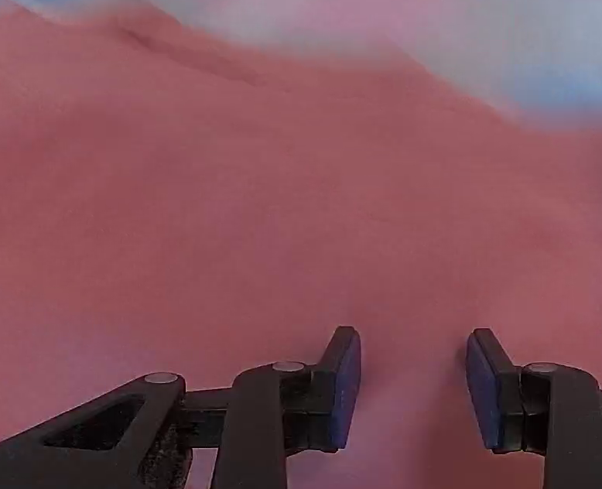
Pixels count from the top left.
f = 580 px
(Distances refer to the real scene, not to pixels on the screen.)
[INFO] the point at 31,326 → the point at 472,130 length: 20.1cm
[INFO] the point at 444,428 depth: 15.7cm
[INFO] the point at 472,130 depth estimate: 24.5cm
